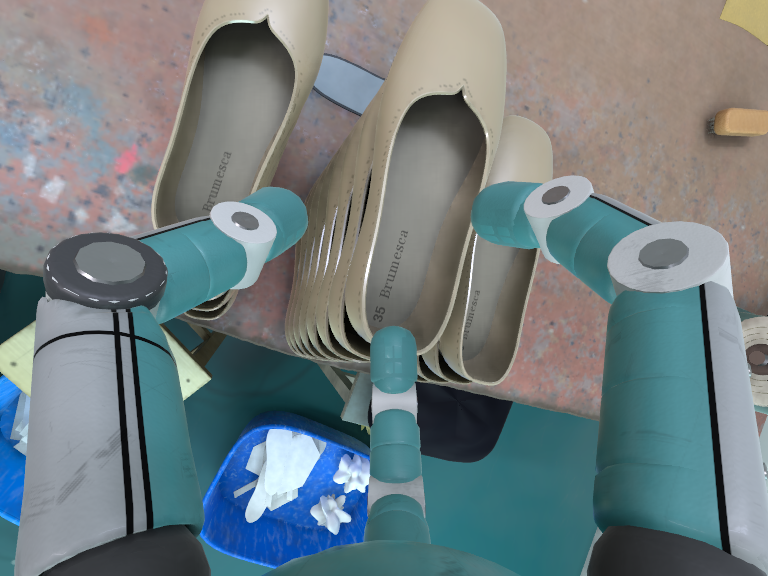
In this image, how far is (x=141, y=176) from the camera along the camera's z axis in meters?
0.417

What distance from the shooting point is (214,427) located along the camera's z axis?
3.965 ft

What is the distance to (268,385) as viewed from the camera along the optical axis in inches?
48.71

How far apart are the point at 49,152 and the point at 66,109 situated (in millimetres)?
45

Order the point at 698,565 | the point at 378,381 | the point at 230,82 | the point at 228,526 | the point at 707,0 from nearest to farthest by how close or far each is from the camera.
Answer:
the point at 698,565, the point at 378,381, the point at 230,82, the point at 707,0, the point at 228,526

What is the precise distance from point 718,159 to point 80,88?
86.6 centimetres

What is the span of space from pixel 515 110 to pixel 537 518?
1.661 m

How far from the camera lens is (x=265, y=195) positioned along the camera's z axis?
111 millimetres

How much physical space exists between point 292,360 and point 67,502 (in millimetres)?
1244

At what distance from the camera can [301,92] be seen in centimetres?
26.8

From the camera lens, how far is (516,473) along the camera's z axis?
1.560m

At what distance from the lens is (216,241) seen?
8.8cm

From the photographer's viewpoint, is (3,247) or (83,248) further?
(3,247)

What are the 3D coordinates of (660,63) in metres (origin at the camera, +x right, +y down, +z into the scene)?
(0.401, -0.326, 0.582)

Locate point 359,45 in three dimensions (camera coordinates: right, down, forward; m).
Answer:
(-0.028, -0.278, 0.460)

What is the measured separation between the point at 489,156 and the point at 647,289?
191 mm

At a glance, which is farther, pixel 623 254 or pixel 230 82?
pixel 230 82

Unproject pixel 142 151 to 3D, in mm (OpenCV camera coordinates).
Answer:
(-249, -141, 414)

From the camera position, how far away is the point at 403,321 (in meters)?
0.250

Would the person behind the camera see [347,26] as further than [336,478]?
No

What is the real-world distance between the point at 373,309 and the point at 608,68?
550 millimetres

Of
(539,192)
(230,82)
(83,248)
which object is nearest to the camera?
(83,248)

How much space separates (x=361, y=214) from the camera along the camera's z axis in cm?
24.4
